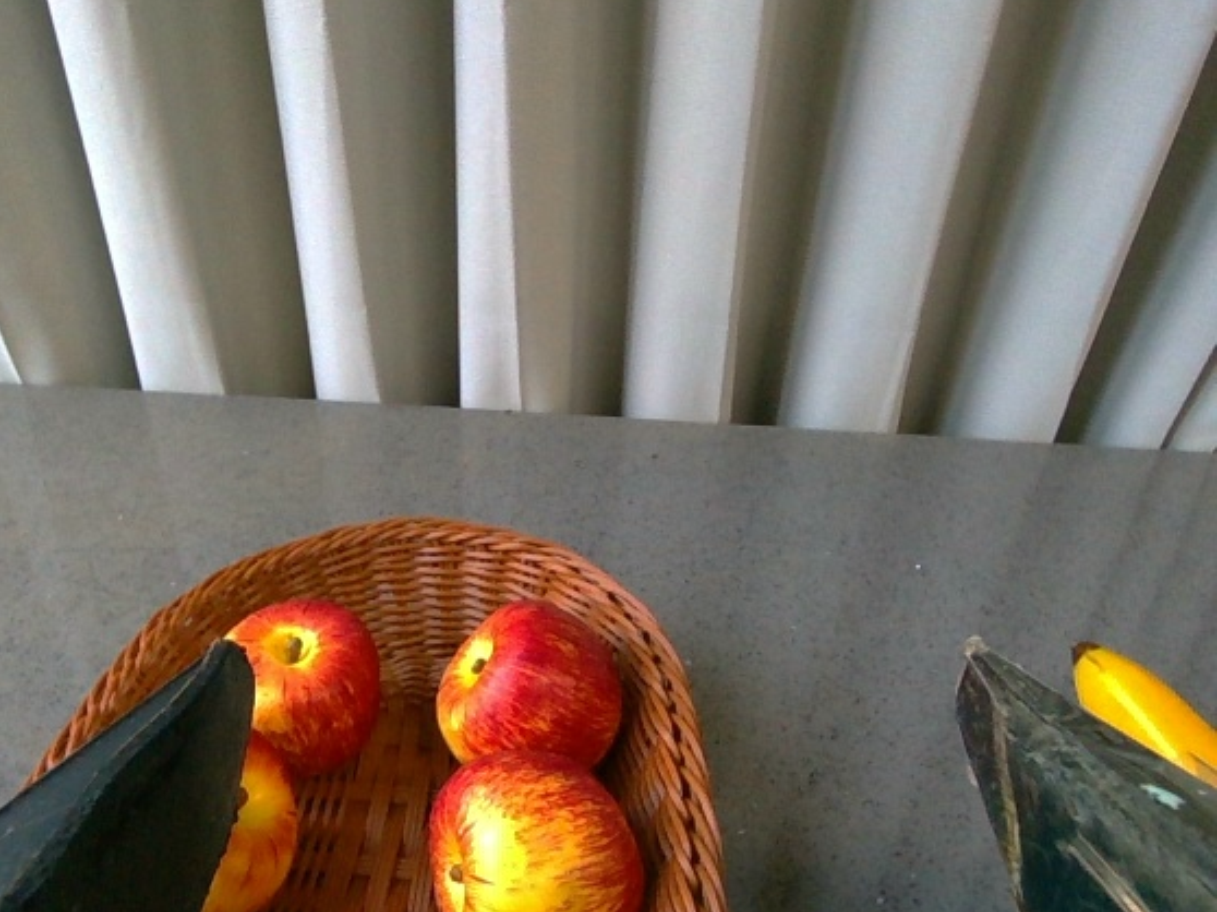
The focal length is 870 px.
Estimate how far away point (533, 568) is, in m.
0.415
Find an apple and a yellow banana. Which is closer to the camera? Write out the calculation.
Apple: pixel (531, 843), depth ≈ 26.5 cm
Yellow banana: pixel (1117, 686), depth ≈ 39.3 cm
Compare the depths: 26.5 < 39.3
Answer: apple
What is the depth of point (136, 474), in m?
0.616
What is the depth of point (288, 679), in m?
0.335
